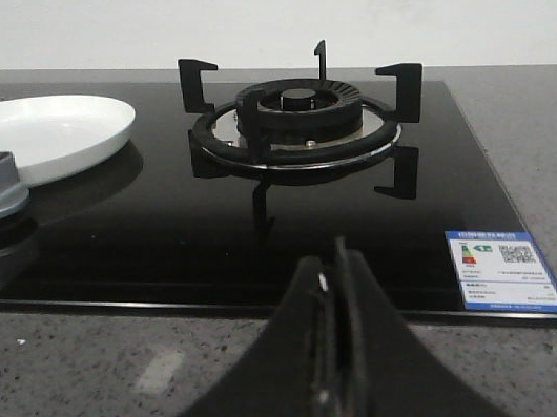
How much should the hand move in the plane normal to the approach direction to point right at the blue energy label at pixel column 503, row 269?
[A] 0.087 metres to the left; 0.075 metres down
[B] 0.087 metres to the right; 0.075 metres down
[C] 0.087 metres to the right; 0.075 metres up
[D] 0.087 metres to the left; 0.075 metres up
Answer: [B] 0.087 metres to the right; 0.075 metres down
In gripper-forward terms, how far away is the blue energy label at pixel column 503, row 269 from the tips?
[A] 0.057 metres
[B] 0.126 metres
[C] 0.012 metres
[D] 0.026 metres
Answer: [B] 0.126 metres
